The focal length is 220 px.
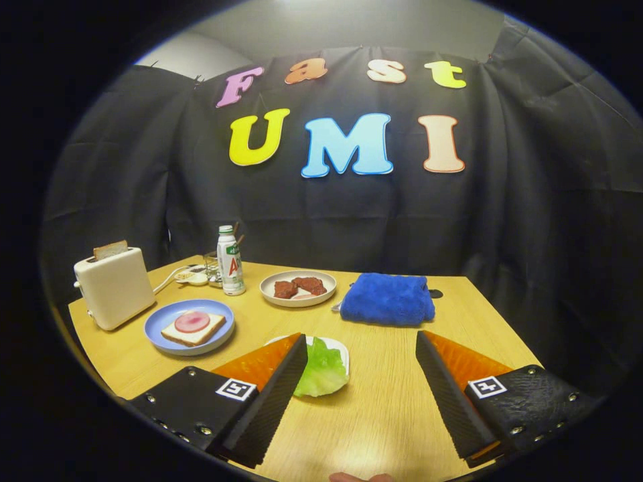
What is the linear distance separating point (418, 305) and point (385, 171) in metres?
0.564

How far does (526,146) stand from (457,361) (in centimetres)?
85.7

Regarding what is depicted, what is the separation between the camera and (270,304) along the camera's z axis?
50.8 centimetres

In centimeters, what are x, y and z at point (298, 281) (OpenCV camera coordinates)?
(-6.9, 13.3, 61.4)

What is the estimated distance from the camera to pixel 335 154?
2.499 ft

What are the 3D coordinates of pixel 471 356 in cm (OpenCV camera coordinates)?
(8.0, 7.6, 8.1)

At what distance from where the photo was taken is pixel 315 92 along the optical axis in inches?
29.32

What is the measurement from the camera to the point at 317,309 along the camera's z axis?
0.476m

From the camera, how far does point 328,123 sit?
2.462 ft

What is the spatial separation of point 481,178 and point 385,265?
0.533m

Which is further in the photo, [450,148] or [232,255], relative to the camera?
[450,148]

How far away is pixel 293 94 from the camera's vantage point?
775 mm

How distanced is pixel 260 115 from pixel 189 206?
0.616m

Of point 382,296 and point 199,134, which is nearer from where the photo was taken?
point 382,296

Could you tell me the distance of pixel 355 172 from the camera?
74.8 cm

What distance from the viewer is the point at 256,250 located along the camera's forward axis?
3.015 feet

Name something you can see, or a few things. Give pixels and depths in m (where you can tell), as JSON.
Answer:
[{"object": "blue plate", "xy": [160, 334]}, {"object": "small white tray", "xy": [342, 349]}, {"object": "leafy greens", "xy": [323, 369]}, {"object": "bread slice", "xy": [195, 329], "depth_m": 0.314}, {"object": "cream toaster", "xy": [114, 286]}, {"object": "white bottle", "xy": [231, 261], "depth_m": 0.535}]

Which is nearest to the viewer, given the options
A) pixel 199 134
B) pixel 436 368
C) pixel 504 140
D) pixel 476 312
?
pixel 436 368
